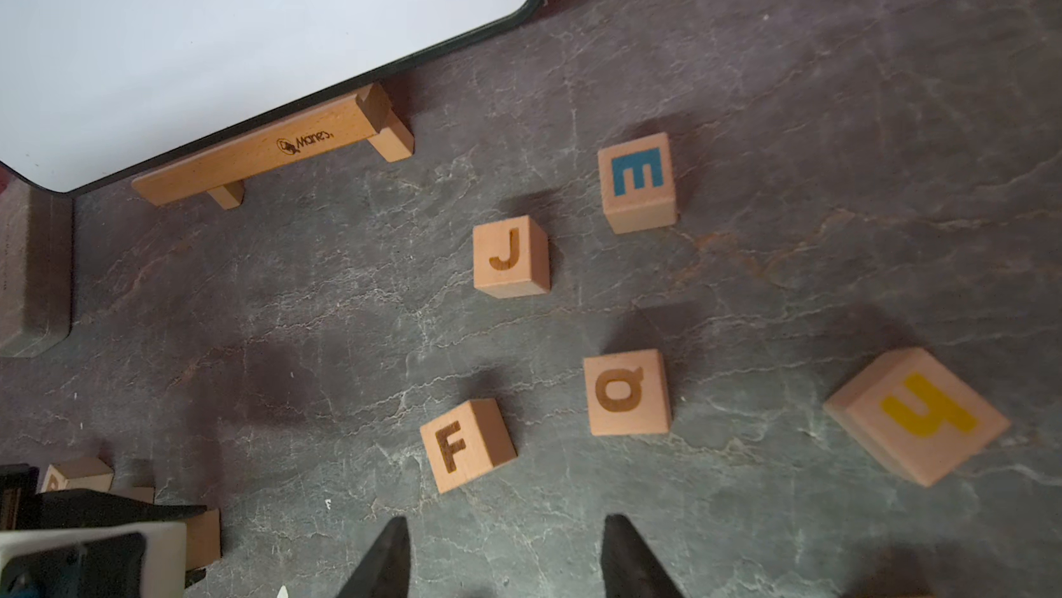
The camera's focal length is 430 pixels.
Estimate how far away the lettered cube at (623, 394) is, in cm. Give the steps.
Physical span: about 3.0 cm
Opposite edges: (587, 399), (667, 390)
Span in pixels = sqrt((667 - 587)^2 + (399 - 390)^2) = 81 px
Depth = focal length * physical span / span in pixels = 430 * 3.0 / 81 = 15.9 cm
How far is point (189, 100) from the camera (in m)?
0.248
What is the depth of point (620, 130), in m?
0.216
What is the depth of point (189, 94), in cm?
24.5
